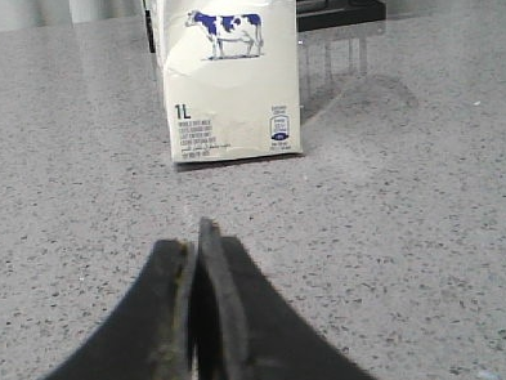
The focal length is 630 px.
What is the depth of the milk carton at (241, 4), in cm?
31.9
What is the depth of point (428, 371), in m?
0.203
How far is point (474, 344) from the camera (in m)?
0.211
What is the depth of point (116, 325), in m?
0.084
